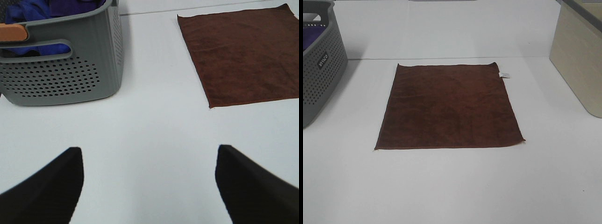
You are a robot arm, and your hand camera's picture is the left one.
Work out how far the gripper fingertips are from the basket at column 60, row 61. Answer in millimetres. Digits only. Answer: 315
